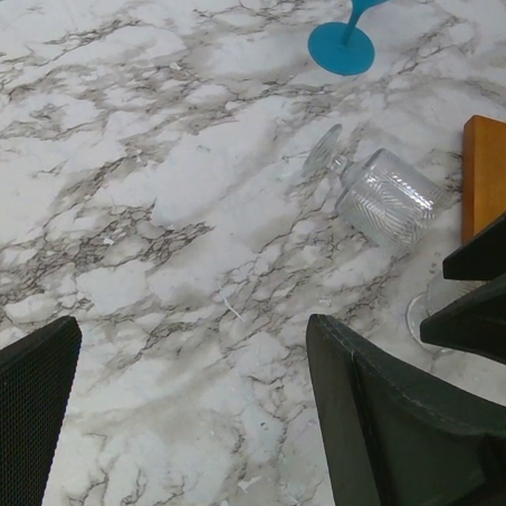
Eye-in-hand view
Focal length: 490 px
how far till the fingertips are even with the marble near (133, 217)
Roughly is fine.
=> About 226mm along the axis.
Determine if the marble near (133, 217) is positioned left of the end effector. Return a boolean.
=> true
